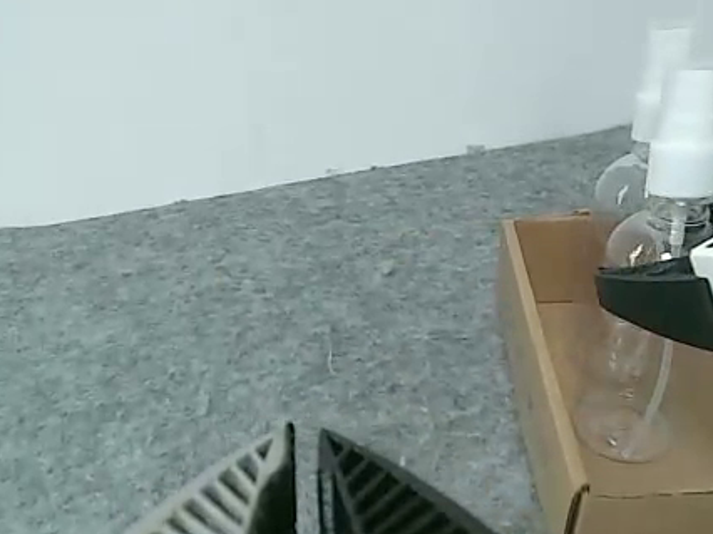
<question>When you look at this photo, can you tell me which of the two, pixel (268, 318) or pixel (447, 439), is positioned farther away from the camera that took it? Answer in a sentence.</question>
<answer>Pixel (268, 318) is deeper.</answer>
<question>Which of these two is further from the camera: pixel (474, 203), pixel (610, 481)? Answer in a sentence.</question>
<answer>Pixel (474, 203) is the farther one.</answer>
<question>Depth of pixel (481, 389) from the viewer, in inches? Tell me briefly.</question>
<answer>Maybe 11.7 inches.</answer>
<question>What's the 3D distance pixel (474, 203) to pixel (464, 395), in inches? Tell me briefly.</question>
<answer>Roughly 5.6 inches in a straight line.</answer>
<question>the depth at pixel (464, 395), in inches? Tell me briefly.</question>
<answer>Around 11.6 inches.</answer>
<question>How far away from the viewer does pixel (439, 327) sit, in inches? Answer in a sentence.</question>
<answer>I'd estimate 12.9 inches.</answer>
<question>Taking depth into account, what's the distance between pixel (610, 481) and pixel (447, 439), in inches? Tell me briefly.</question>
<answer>approx 2.3 inches</answer>
